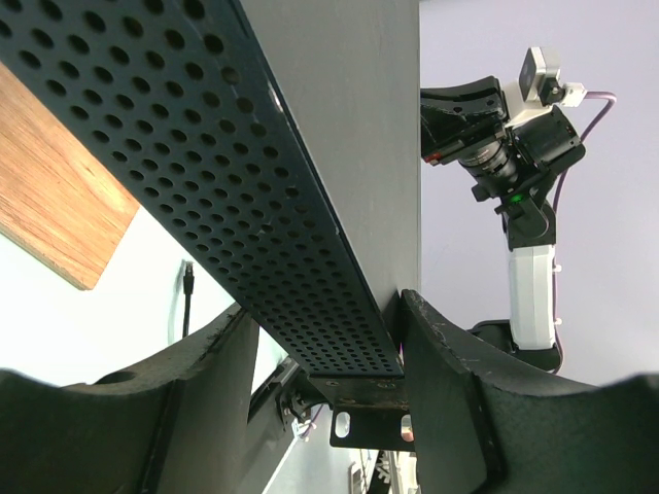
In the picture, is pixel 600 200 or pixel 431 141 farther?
pixel 600 200

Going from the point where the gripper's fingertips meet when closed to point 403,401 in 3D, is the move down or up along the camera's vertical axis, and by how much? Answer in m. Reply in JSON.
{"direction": "down", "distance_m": 0.048}

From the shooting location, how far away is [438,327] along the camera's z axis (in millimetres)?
106

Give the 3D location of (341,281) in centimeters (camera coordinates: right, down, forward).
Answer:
(0.2, 0.8, 10.1)

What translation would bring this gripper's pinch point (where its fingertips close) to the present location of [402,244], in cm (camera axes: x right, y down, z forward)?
(2.9, -2.0, 1.0)

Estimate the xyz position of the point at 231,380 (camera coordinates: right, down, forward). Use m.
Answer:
(-0.026, 0.033, 0.103)

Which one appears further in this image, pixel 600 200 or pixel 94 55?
pixel 600 200

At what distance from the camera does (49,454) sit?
0.042 metres

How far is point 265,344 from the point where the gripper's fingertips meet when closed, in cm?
56.2

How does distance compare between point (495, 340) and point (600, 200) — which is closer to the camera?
point (495, 340)

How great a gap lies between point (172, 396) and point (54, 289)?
33.6 cm

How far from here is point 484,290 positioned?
0.940 meters

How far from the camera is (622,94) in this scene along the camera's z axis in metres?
0.781

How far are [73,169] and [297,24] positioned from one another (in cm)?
35.6

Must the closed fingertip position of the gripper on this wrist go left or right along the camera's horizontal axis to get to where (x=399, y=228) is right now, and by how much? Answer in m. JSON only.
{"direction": "right", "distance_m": 0.027}

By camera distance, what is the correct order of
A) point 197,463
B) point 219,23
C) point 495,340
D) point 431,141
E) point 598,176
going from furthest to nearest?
point 598,176
point 495,340
point 431,141
point 197,463
point 219,23

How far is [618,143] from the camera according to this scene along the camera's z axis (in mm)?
791

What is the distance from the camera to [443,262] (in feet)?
3.143

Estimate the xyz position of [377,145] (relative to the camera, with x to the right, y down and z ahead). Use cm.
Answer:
(1.4, -3.4, 12.9)

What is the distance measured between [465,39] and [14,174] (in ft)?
2.829

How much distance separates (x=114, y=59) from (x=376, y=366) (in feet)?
0.412

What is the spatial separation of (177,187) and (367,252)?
4.9cm

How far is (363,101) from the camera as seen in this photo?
0.116 metres

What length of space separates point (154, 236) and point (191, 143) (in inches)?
16.42

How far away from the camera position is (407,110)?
20.2cm

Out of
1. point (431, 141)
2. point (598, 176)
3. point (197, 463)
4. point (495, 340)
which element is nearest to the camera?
point (197, 463)

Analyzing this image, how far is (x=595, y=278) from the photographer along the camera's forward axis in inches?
32.94
